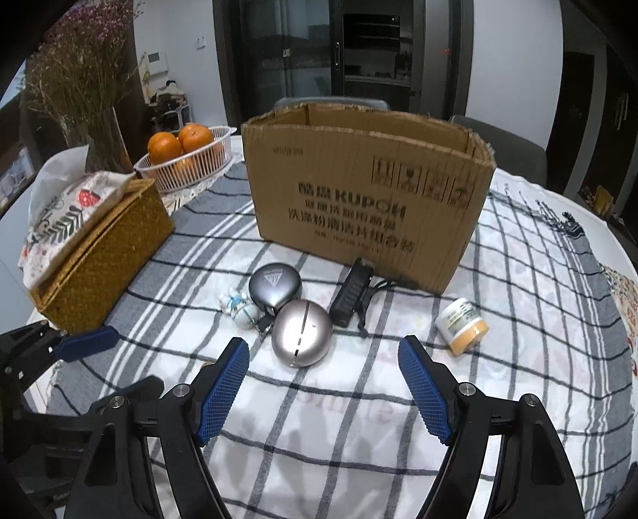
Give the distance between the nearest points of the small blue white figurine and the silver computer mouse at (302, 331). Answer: 2.4 cm.
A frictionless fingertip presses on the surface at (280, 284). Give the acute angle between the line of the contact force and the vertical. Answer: 10°.
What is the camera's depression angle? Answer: 45°.
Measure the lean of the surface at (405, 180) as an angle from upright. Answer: 1°.
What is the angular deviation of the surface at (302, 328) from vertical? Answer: 85°.
